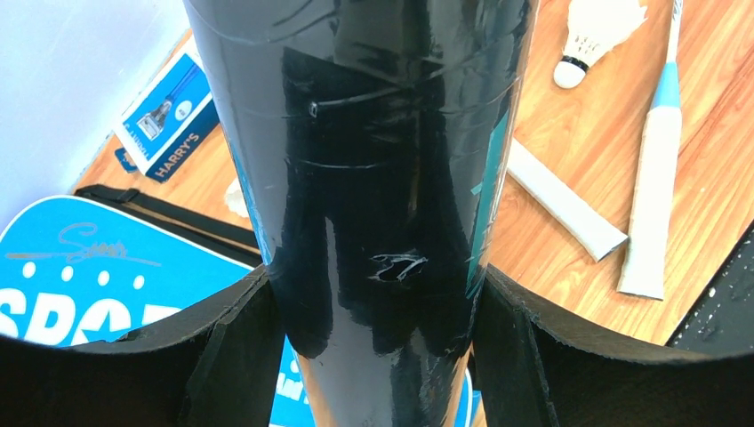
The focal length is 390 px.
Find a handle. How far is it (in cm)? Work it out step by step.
Location: (600, 237)
Edges: (550, 212), (570, 189)
Size in pixels = sqrt((570 - 550)**2 + (212 - 189)**2) = 30 px
Real size ~ 2.6 cm
Depth = focal length * real size / size in pixels = 390 * 2.6 / 30 = 33.8 cm
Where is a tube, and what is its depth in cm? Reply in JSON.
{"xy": [367, 86], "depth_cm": 6.3}
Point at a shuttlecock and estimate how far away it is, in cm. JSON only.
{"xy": [603, 20], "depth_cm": 32.9}
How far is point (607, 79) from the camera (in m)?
0.361
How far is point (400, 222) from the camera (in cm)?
8.0
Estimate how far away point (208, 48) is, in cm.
6.7
